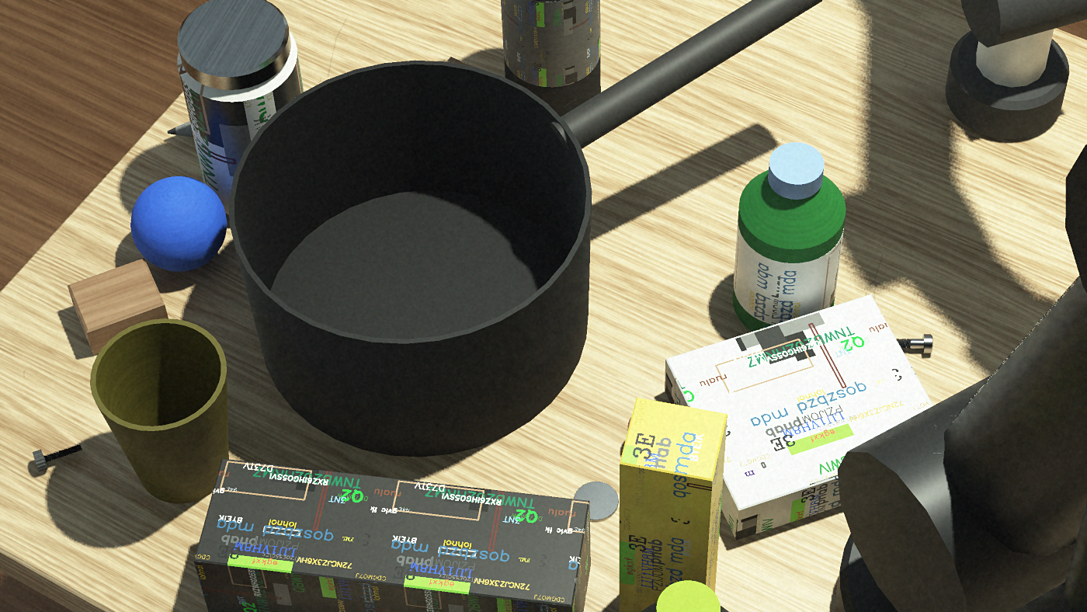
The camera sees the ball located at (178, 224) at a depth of 1.35 m.
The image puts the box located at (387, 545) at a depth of 1.20 m.
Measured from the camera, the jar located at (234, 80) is 1.31 m away.
